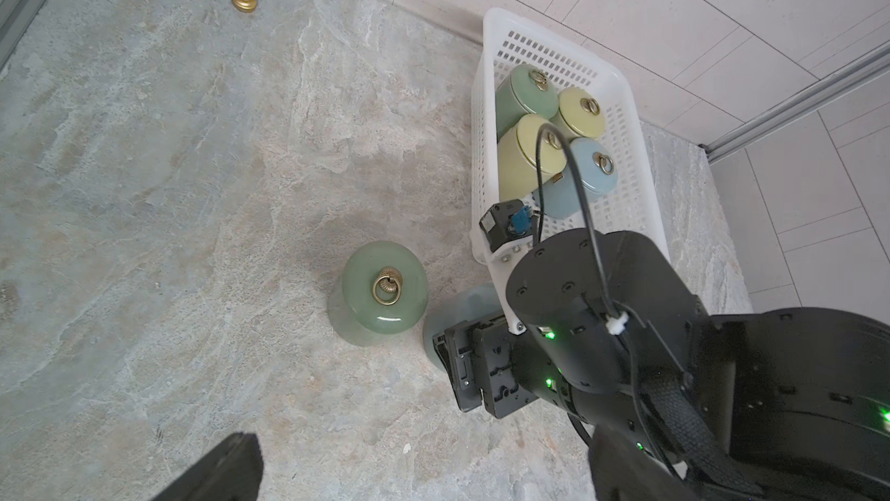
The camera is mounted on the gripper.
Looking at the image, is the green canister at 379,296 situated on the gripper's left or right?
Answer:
Pretty sure it's left.
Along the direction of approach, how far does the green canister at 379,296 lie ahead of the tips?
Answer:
Approximately 18 cm.
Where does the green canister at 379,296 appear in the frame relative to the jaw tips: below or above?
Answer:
The green canister at 379,296 appears above the jaw tips in the frame.
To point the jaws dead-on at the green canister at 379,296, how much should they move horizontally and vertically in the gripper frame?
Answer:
Shift 4 cm to the left and 8 cm down.
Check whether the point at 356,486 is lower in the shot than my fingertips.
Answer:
Yes.
